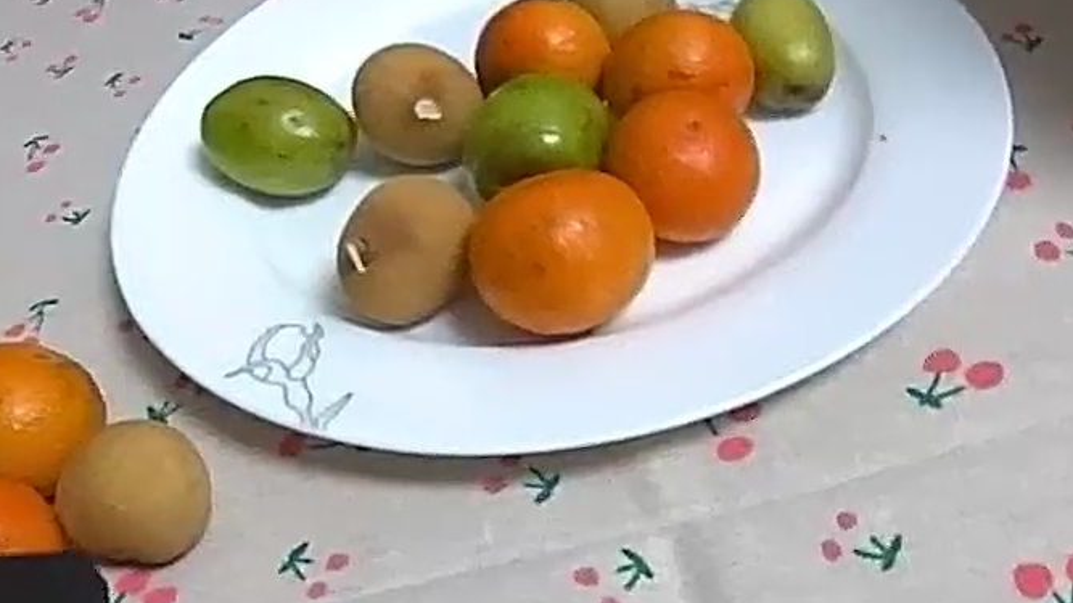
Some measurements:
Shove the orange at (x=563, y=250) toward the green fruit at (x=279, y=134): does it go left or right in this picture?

left

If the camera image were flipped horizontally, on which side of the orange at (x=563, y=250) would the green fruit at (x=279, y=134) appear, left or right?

right

